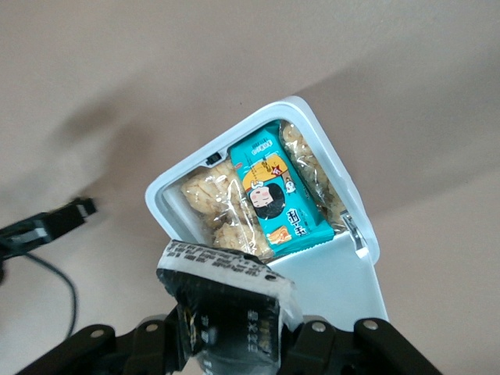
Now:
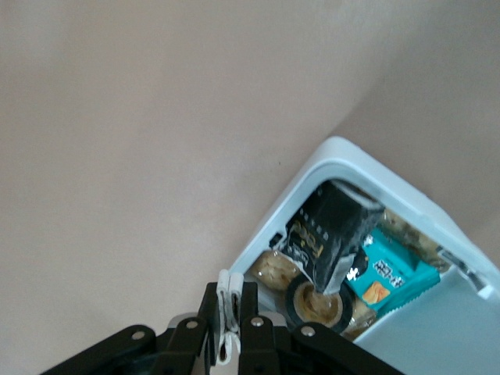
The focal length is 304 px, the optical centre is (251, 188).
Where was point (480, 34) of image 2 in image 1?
[443, 58]
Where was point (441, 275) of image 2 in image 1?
[336, 236]
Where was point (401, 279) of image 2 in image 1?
[304, 229]
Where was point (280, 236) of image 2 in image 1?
[219, 156]
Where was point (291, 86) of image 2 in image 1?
[277, 34]
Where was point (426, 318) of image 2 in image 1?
[311, 266]
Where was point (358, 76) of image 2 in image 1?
[338, 51]
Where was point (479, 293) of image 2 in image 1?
[357, 252]
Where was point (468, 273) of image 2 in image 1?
[355, 237]
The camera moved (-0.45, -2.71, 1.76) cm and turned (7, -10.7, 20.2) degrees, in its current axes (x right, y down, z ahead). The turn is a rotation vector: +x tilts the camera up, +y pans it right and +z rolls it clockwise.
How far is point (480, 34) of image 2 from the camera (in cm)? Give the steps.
In image 1: (443, 58)
Lens distortion: small
Without the rotation = (443, 58) rotated by (-7, 10.7, -20.2) degrees = (459, 15)
Parallax in x = 459 − 480 = -21 px
Pixels from centre = 459 − 251 = 208 px
Depth = (focal length × move right − pixels from centre × move ahead) / parallax = (304 × (-0.45) − 208 × 1.76) / (-21) = (-136.8 − 366.08) / (-21) = -502.88 / (-21) = 23.9 cm
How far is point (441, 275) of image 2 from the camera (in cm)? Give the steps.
In image 1: (336, 236)
Lens distortion: small
Without the rotation = (336, 236) rotated by (-7, 10.7, -20.2) degrees = (423, 233)
Parallax in y = 233 − 275 = -42 px
Pixels from centre = 233 − 188 = 45 px
Depth = (focal length × move down − pixels from centre × move ahead) / parallax = (304 × (-2.71) − 45 × 1.76) / (-42) = (-823.84 − 79.2) / (-42) = -903.04 / (-42) = 21.5 cm
